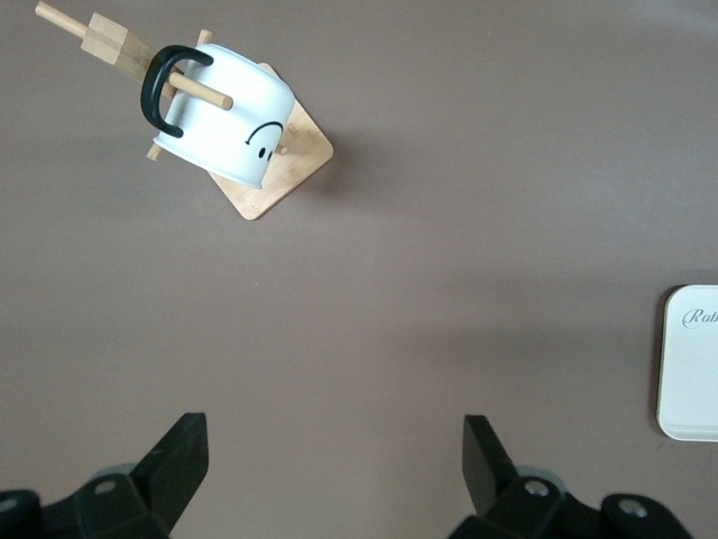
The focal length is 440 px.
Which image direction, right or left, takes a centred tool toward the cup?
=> left
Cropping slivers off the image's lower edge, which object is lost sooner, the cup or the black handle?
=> the cup
